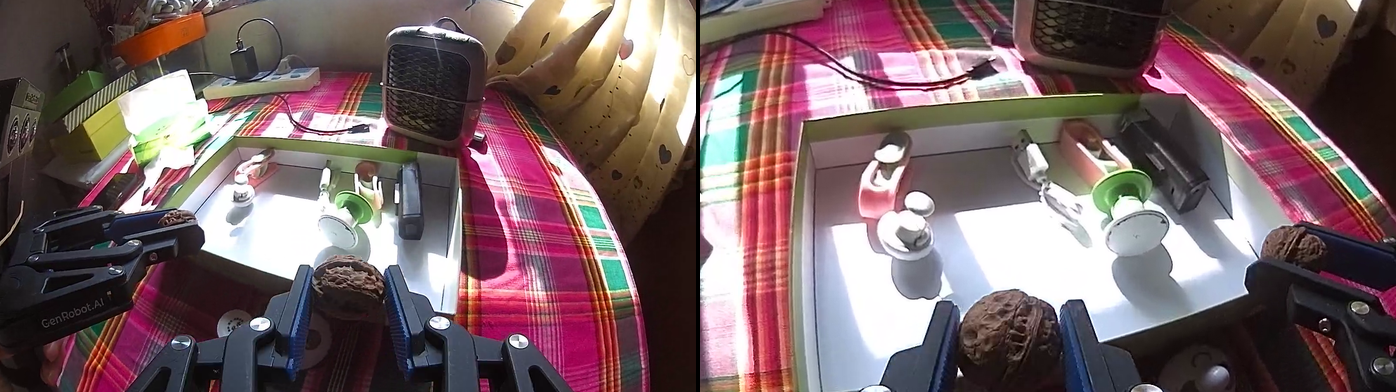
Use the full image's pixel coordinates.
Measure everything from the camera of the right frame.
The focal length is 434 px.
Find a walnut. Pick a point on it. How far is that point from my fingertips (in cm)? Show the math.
Where the fingertips would meet: at (1006, 314), depth ≈ 13.1 cm
Walnut: at (1009, 337), depth ≈ 10.8 cm
Ahead = object depth - fingertip depth = 10.8 - 13.1 = -2.3 cm
Right of the fingertips ≈ 0.1 cm
Down from the fingertips ≈ 0.0 cm
Straight-line distance = √(ahead² + right² + down²) = √((-2.3)² + 0.1² + 0.0²) = 2.3 cm
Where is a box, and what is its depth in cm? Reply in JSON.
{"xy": [802, 259], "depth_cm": 16.6}
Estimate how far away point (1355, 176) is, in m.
0.312
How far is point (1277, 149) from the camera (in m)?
0.314
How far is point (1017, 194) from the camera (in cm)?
23.7
